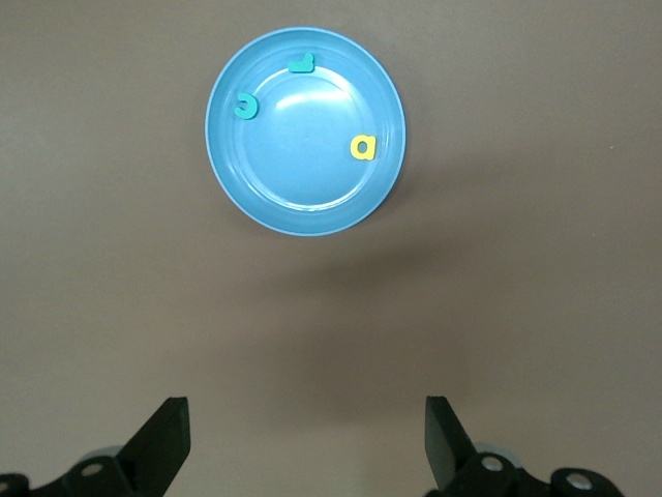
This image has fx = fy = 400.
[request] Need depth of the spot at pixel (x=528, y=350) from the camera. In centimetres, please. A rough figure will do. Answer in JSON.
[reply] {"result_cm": 47}
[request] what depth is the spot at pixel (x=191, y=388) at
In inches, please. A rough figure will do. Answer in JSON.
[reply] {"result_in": 21}
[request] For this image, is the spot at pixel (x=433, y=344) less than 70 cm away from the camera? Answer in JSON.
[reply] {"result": true}
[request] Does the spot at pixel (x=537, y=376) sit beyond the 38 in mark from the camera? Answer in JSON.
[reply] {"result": false}
